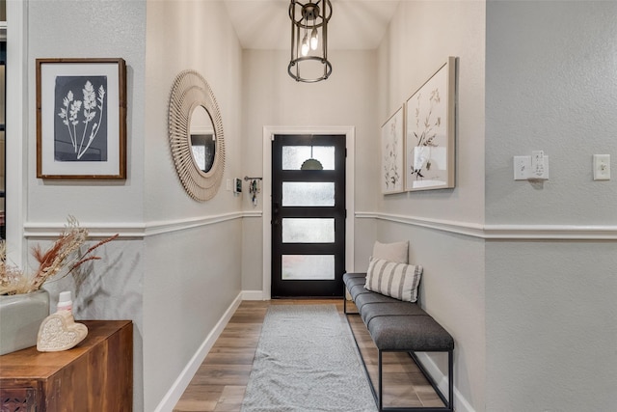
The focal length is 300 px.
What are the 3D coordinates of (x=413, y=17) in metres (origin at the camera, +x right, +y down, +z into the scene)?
(0.84, -1.51, 2.43)

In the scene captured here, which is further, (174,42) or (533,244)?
(174,42)

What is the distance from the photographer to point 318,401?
1.77 metres

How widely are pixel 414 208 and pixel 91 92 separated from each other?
7.00ft

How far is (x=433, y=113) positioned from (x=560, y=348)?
1412 millimetres

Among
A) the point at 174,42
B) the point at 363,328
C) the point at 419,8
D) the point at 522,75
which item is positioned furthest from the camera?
the point at 363,328

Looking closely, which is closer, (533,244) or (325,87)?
(533,244)

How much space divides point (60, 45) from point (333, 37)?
267 centimetres

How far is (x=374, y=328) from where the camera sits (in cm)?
178

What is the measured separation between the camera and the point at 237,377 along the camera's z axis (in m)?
2.02

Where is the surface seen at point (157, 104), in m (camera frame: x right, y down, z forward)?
(-0.78, -0.52, 1.57)

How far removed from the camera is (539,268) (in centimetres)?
144

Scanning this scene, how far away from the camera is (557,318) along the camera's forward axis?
1444 mm

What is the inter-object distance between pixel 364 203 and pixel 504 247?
88.0 inches

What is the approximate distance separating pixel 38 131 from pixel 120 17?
2.15 ft

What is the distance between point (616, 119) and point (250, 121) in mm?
3101

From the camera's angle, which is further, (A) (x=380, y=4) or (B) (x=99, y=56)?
(A) (x=380, y=4)

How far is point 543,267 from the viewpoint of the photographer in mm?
1442

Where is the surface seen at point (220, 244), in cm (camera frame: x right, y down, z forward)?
(-79, 34, 270)

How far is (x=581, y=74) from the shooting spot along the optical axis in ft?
4.72

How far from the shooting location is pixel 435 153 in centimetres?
189

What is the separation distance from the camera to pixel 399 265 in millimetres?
2320

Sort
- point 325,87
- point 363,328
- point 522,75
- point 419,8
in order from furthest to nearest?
1. point 325,87
2. point 363,328
3. point 419,8
4. point 522,75
